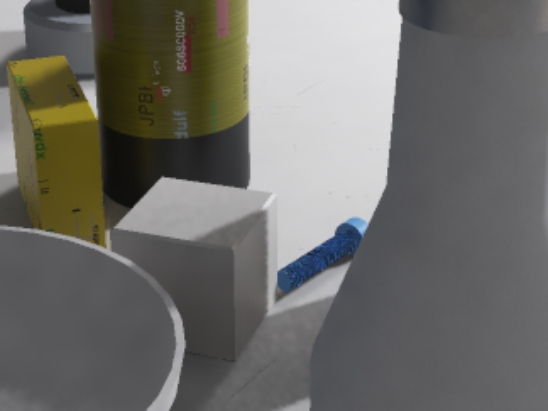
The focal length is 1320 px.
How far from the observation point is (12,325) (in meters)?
0.52

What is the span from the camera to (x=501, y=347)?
25.1cm

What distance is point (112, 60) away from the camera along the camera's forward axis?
61.7 cm

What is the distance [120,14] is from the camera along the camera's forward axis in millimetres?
603

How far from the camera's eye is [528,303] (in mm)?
251

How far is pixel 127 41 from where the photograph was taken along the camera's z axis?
1.992ft

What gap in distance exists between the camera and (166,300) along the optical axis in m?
0.47
